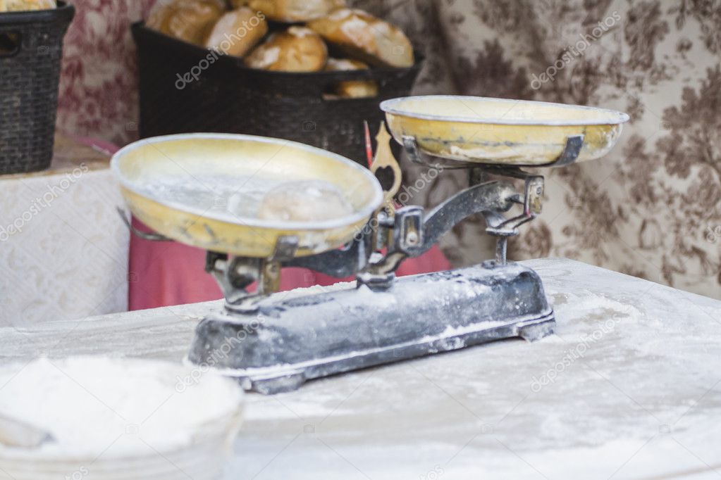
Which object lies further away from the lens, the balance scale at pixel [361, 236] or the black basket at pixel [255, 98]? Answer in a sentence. Comparing the black basket at pixel [255, 98] and the balance scale at pixel [361, 236], the more distant object is the black basket.
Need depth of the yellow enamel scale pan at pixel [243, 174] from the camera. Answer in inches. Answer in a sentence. The yellow enamel scale pan at pixel [243, 174] lies at roughly 54.5 in from the camera.
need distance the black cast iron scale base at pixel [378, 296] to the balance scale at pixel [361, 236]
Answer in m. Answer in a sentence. Measured point to point, the black cast iron scale base at pixel [378, 296] and the balance scale at pixel [361, 236] are 0.065 m apart.
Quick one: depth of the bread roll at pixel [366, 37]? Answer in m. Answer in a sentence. From the viewpoint of this photo, the bread roll at pixel [366, 37] is 2.138 m away.
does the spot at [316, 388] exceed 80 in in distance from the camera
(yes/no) no
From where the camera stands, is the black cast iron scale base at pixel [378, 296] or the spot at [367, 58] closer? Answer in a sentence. Comparing the black cast iron scale base at pixel [378, 296] and the spot at [367, 58], the smaller distance from the camera belongs to the black cast iron scale base at pixel [378, 296].
